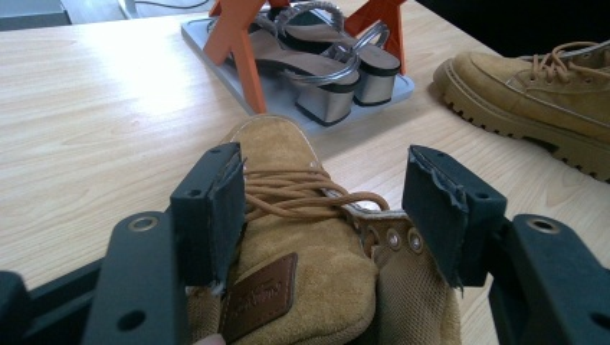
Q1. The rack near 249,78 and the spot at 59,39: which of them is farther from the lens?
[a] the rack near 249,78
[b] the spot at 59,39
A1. [b] the spot at 59,39

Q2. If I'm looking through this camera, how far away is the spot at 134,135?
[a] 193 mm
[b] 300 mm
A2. [b] 300 mm

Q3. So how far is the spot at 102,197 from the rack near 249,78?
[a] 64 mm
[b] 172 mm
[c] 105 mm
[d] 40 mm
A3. [b] 172 mm

